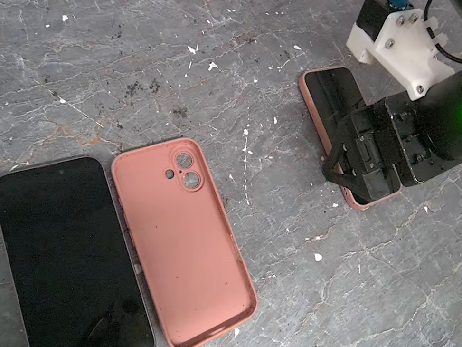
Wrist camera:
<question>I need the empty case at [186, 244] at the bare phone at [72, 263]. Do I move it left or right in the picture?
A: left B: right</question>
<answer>A</answer>
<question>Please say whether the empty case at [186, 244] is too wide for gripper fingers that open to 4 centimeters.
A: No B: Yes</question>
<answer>B</answer>
